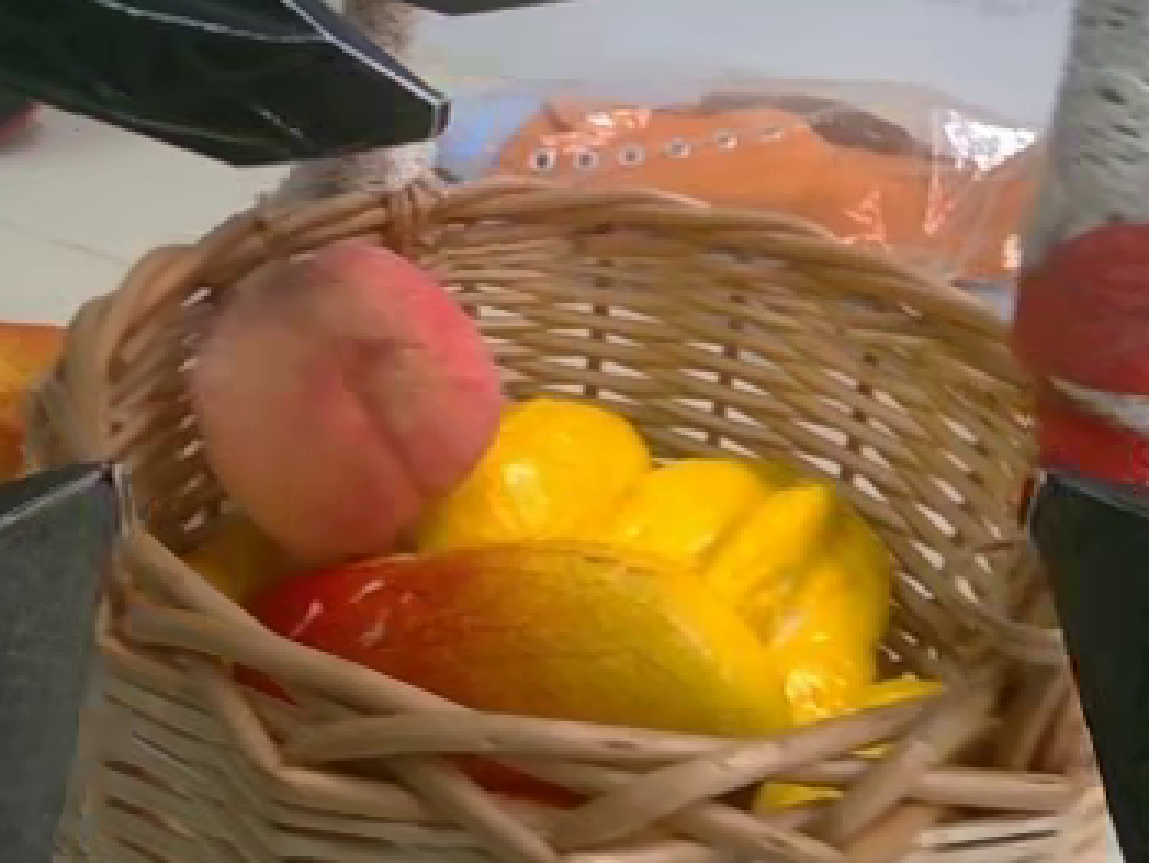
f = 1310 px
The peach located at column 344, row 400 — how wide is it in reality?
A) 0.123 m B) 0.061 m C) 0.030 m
B)
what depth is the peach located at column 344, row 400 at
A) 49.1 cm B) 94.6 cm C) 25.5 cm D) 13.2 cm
C)
